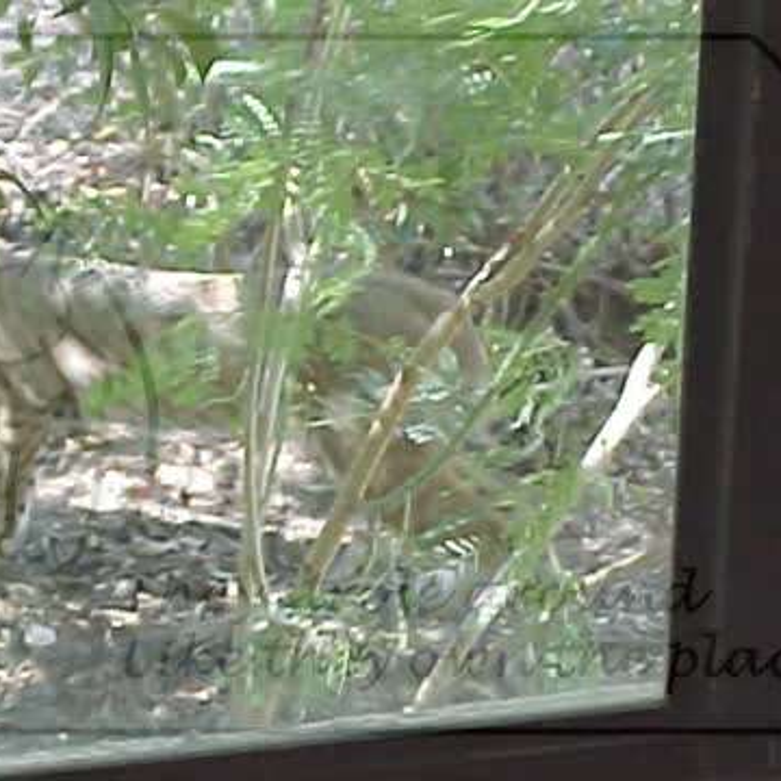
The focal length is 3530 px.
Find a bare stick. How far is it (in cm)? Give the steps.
Pixel: (461, 311)
Opposite edges: (300, 589), (638, 90)
Span in the image = √((638 − 300)² + (589 − 90)²) = 603 px
Physical span ≈ 59.8 cm
Distance from the camera = focal length × physical span / span in the image = 3530 × 59.8 / 603 = 350.1 cm
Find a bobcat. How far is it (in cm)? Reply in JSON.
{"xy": [50, 350], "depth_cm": 344.0}
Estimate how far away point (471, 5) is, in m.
3.427
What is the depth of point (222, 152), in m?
3.423
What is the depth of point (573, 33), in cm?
345.0
